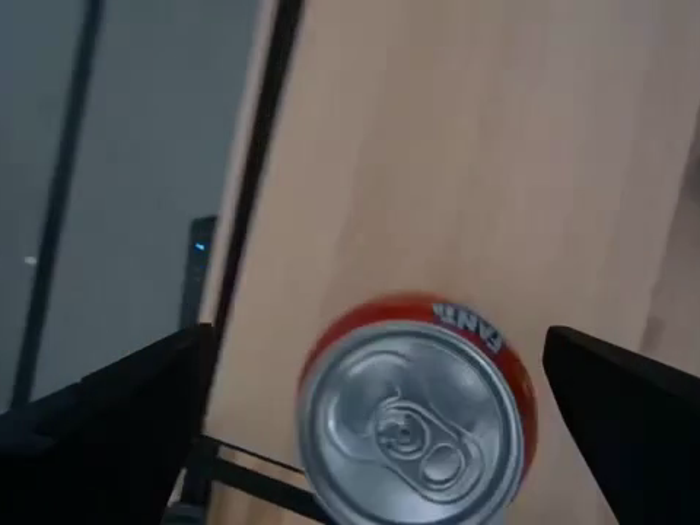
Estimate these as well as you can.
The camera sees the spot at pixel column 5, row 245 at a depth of 140 cm.
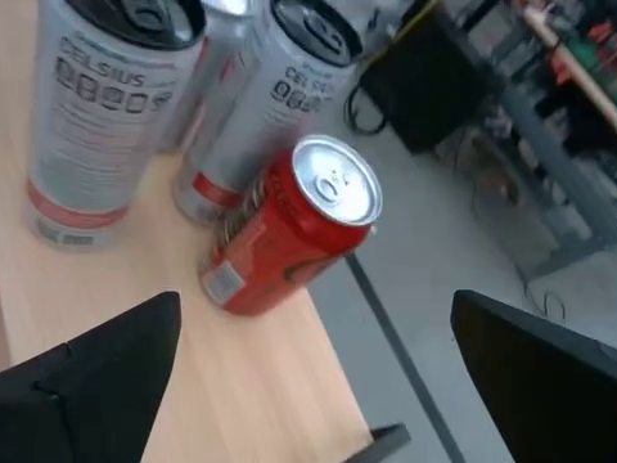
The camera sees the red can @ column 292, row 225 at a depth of 20 cm.
